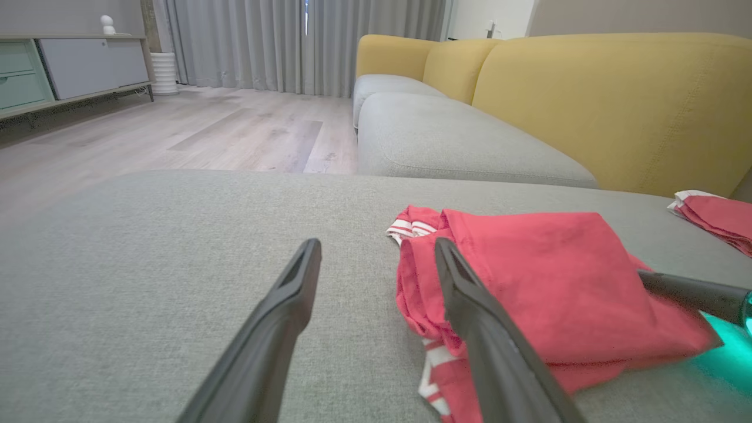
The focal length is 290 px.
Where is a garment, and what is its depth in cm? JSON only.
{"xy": [546, 282], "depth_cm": 17.9}
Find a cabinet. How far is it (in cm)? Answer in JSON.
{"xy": [65, 65], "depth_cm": 150.5}
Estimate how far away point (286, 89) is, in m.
3.29
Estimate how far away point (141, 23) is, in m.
2.42
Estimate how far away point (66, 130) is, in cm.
154.1
